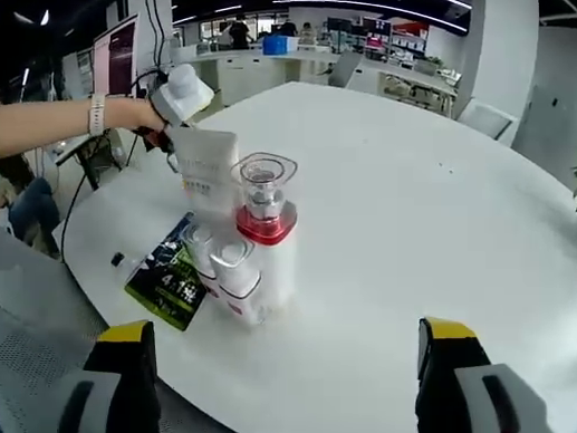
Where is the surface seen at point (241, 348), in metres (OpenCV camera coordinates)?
(-0.047, 0.132, 0.205)

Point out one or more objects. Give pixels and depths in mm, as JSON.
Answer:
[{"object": "white tube", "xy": [204, 177], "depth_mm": 160}, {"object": "green sachet", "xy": [166, 275], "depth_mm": 263}, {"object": "tabletop", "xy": [401, 208], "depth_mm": 361}, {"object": "red-collared bottle", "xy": [265, 236], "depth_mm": 157}]

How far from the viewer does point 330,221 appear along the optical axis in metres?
0.337

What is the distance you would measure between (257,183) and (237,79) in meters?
3.019

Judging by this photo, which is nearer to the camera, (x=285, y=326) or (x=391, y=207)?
(x=285, y=326)

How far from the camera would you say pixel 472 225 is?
331mm

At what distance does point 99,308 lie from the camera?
218 millimetres

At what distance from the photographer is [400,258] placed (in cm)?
28.8

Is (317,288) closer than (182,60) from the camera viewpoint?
Yes

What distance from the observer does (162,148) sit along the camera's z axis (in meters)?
0.292

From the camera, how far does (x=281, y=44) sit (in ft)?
7.187

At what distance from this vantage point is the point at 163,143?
28.6cm

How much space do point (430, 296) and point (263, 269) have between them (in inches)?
8.42

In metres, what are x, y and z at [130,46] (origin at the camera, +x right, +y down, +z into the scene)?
(-0.374, -0.406, 0.349)

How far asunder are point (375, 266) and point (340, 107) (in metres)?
0.641

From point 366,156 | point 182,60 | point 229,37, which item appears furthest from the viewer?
point 229,37

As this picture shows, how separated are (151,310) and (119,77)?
1.876 ft

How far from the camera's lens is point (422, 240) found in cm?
30.8
